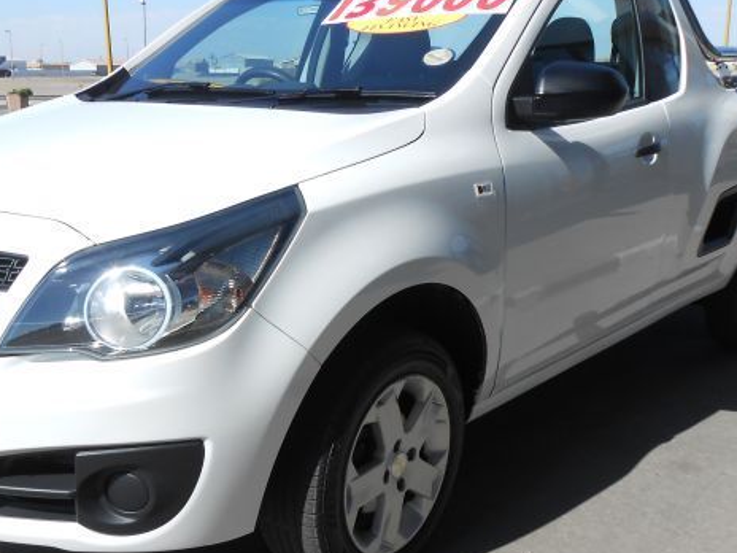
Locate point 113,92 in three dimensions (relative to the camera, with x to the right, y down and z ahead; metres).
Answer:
(-0.95, -0.68, 3.84)

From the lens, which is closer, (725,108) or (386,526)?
(386,526)

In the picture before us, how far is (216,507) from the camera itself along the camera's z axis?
2386 millimetres

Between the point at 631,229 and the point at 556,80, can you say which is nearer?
the point at 556,80

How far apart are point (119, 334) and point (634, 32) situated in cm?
266

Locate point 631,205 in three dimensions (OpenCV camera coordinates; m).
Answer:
(0.92, -0.25, 3.68)

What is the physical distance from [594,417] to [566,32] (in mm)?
1607

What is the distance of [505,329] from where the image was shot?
124 inches

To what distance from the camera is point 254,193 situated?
96.3 inches

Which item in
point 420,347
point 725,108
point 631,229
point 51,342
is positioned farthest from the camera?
point 725,108

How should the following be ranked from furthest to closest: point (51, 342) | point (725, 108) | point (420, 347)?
1. point (725, 108)
2. point (420, 347)
3. point (51, 342)

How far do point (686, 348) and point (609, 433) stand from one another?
1410 mm

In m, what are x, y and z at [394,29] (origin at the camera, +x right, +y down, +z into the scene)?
(0.09, -0.82, 3.48)

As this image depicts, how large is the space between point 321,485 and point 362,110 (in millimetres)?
1093

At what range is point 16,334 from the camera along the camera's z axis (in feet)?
7.45

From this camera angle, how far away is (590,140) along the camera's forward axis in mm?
3467

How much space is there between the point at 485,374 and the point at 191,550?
105 cm

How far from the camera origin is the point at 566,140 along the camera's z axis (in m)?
3.35

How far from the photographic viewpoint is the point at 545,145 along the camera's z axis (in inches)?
128

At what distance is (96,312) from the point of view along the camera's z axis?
2.26 metres

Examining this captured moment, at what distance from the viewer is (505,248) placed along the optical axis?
307cm

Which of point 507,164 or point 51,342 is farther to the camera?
point 507,164

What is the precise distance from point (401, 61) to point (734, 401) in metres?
2.31
